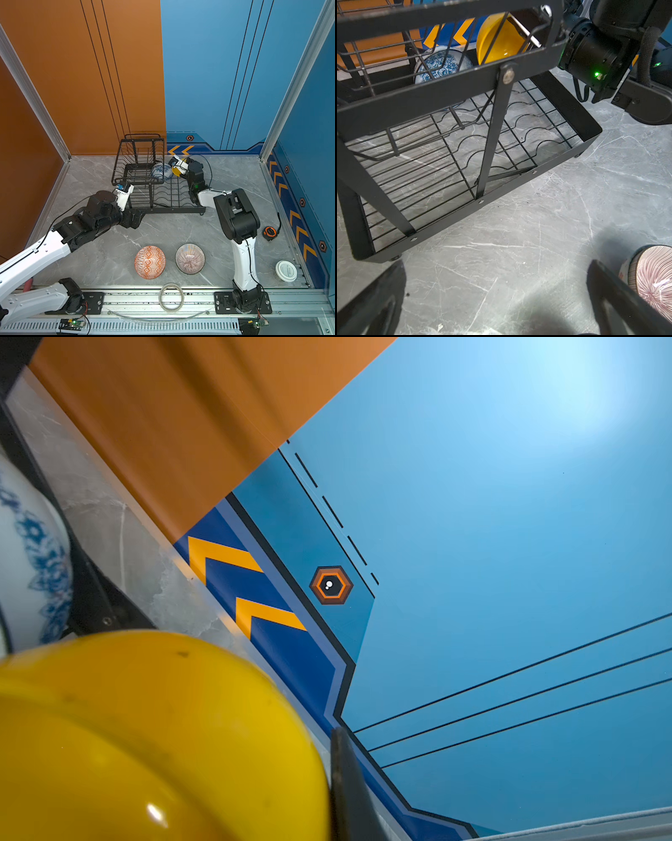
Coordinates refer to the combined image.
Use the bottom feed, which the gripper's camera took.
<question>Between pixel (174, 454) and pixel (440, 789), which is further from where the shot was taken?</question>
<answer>pixel (440, 789)</answer>
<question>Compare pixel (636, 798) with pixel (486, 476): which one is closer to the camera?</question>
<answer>pixel (486, 476)</answer>
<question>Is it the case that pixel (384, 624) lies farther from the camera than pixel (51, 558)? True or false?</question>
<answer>true</answer>
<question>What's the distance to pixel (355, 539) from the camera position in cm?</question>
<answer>28.7 centimetres</answer>
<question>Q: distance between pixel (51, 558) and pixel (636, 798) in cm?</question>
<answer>59.7 centimetres</answer>
